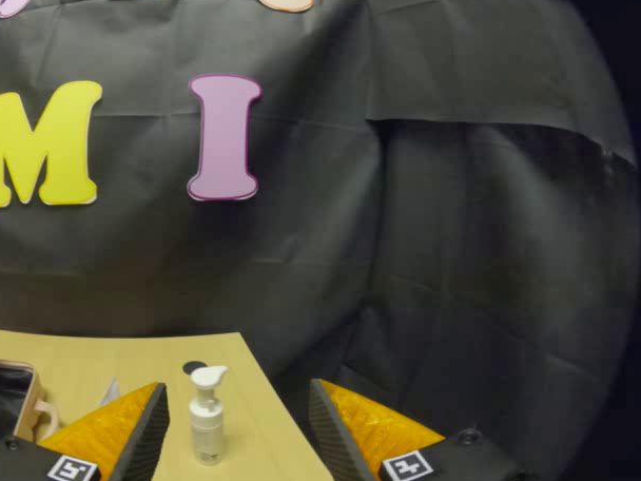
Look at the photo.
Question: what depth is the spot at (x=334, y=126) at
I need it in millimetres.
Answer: about 829 mm

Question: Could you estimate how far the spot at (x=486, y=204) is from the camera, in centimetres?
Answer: about 69.7 cm

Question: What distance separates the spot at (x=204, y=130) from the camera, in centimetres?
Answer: about 65.5 cm

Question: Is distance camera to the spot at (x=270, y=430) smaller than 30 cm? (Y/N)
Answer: N

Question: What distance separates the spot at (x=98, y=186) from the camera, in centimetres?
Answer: about 57.9 cm

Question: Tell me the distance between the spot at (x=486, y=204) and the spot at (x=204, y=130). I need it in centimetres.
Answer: about 66.7 cm

